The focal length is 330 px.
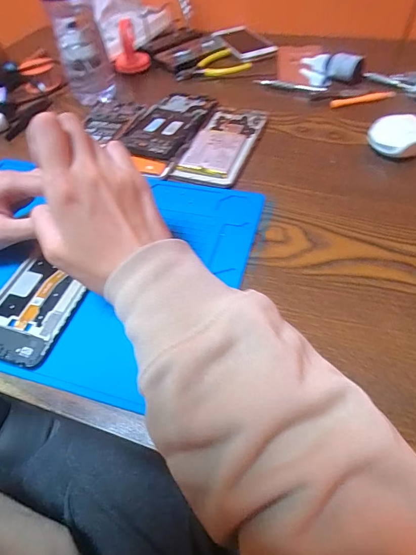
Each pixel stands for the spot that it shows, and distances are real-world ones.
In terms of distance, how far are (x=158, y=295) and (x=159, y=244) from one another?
0.037 m

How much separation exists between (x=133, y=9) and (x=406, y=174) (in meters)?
0.514

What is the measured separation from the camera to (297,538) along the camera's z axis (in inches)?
5.39

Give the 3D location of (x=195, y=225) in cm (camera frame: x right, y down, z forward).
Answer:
(-1.2, -5.0, 32.0)

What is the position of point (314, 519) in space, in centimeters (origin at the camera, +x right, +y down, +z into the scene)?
(4.4, 10.0, 13.8)

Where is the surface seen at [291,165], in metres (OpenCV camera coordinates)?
(0.090, -0.121, 0.363)

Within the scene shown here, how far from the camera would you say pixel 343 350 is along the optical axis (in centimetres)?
23.5

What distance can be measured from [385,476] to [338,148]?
0.344 metres

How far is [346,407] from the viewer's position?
0.172m

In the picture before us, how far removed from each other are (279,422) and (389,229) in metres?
0.219

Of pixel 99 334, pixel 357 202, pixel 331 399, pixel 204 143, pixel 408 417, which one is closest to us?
pixel 331 399

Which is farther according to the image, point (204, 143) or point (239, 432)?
point (204, 143)

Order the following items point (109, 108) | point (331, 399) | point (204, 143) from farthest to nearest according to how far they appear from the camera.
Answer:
point (109, 108) → point (204, 143) → point (331, 399)

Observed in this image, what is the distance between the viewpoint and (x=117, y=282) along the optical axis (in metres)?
0.212

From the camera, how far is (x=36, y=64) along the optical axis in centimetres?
50.8

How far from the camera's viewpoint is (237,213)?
323 millimetres

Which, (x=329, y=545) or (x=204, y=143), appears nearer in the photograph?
(x=329, y=545)

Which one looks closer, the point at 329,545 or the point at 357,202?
the point at 329,545

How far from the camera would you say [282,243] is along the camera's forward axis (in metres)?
0.300

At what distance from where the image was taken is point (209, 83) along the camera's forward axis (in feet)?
1.725

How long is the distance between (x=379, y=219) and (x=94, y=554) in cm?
42.5

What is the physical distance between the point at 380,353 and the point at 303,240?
0.375 feet

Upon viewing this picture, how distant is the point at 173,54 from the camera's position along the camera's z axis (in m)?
0.570
